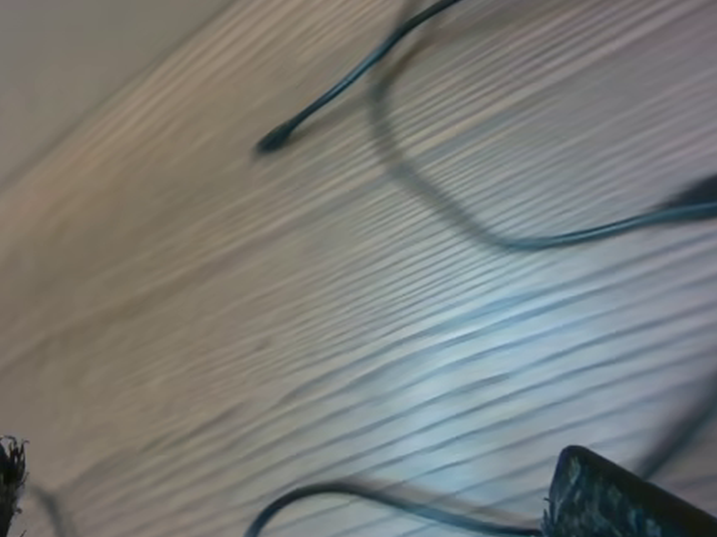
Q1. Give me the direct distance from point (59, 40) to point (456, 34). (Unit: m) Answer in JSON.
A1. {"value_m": 0.254}

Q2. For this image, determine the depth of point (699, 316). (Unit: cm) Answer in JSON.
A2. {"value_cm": 22.7}

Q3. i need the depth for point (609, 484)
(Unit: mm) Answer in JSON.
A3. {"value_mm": 83}

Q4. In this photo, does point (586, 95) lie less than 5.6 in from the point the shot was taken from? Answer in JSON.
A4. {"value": false}

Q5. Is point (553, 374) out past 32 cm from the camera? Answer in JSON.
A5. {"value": false}

